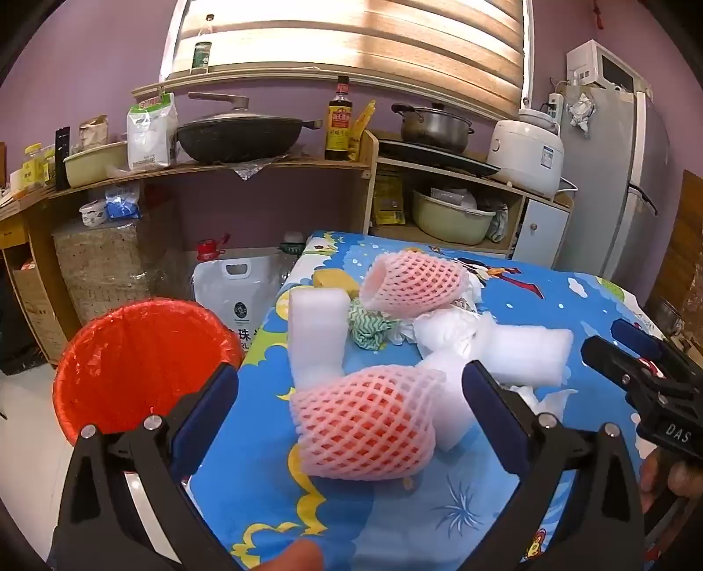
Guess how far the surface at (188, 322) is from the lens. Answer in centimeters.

It's about 34.3 cm away.

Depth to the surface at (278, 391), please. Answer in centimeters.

24.0 cm or so.

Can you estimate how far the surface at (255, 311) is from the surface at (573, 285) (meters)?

Close to 0.907 m.

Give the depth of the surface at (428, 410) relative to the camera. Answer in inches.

Roughly 6.5 in.

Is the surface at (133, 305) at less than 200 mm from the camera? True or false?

False

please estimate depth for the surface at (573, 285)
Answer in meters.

Maybe 0.565 m.

